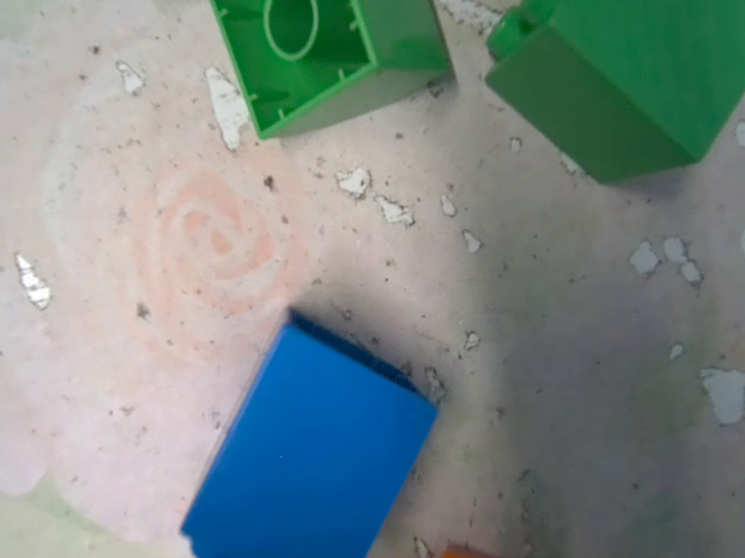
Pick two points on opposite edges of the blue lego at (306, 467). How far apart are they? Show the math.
Physical size ≈ 3.6 cm
Edge pixels: (229, 428), (388, 510)
Apparent size = √((388 - 229)² + (510 - 428)²) = 179 px
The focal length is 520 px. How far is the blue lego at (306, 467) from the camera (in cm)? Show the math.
Distance from the camera = focal length · physical size / apparent size = 520 · 3.6 / 179 = 10.5 cm
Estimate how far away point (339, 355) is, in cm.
10.3
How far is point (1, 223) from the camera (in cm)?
11.0
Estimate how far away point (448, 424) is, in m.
0.127
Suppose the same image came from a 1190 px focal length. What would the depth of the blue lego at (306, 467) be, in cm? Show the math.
Distance from the camera = focal length · physical size / apparent size = 1190 · 3.6 / 179 = 23.9 cm
